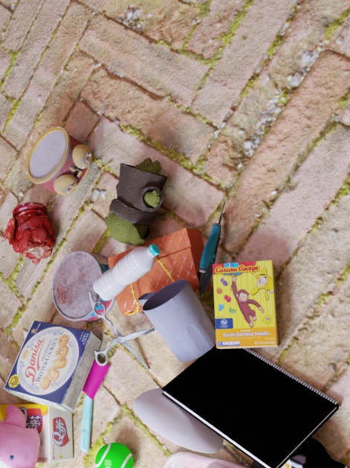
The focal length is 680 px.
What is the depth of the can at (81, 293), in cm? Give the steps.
Edges: (82, 251), (82, 321)
Physical size ≈ 13.0 cm
Size in pixels = 321 − 251 = 70 px
Depth = focal length × physical size / size in pixels = 680 × 13.0 / 70 = 126.3 cm
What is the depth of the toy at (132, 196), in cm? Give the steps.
Edges: (148, 157), (124, 243)
Physical size ≈ 15.5 cm
Size in pixels = √((148 − 124)² + (243 − 157)²) = 89 px
Depth = focal length × physical size / size in pixels = 680 × 15.5 / 89 = 118.4 cm
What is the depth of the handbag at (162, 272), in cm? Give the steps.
Edges: (109, 266), (200, 231)
Physical size ≈ 16.4 cm
Size in pixels = √((200 − 109)² + (266 − 231)²) = 97 px
Depth = focal length × physical size / size in pixels = 680 × 16.4 / 97 = 115.0 cm
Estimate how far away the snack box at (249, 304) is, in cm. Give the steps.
Edges: (244, 261), (244, 348)
Physical size ≈ 13.0 cm
Size in pixels = 348 − 261 = 87 px
Depth = focal length × physical size / size in pixels = 680 × 13.0 / 87 = 101.6 cm
